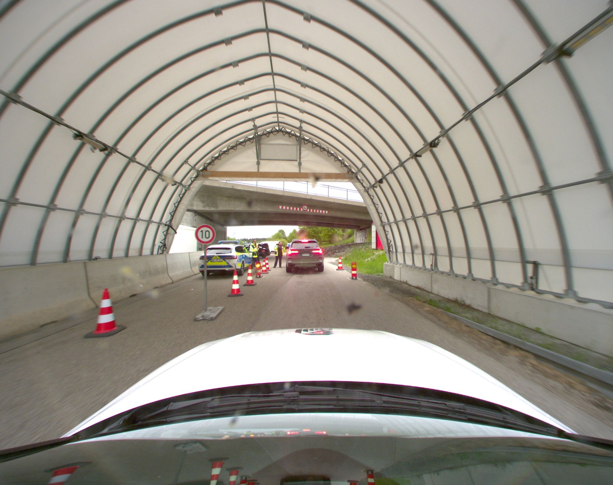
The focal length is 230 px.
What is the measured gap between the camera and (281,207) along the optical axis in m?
22.8

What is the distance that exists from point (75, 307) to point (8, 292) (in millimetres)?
1217

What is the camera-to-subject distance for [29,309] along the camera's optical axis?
4300mm

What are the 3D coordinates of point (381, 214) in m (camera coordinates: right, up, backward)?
(3.30, 1.22, -10.78)

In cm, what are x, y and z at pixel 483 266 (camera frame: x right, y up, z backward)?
(433, -62, -574)

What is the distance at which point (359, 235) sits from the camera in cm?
4157

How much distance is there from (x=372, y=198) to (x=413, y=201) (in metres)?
3.24

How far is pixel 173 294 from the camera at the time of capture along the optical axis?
6.91 metres

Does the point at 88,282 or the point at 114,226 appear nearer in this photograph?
the point at 88,282

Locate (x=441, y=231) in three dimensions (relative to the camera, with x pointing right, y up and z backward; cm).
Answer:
(396, 30, -694)

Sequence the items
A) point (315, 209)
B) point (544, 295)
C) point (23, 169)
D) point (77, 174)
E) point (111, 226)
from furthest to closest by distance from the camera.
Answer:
1. point (315, 209)
2. point (111, 226)
3. point (77, 174)
4. point (23, 169)
5. point (544, 295)

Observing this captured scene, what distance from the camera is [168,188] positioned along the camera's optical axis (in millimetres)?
9079

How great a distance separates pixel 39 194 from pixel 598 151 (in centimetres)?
988

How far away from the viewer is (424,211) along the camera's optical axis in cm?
739

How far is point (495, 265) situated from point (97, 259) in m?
10.9

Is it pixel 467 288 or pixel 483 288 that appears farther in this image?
pixel 467 288

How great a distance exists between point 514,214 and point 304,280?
268 inches

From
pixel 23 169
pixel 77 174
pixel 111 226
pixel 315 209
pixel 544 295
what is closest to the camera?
pixel 544 295

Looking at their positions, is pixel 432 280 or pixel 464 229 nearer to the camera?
pixel 464 229

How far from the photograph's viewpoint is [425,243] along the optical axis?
7.95 meters

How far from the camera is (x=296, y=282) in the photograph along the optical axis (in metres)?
8.96

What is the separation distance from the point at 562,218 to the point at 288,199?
20.0 metres

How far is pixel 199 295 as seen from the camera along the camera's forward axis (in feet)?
22.2
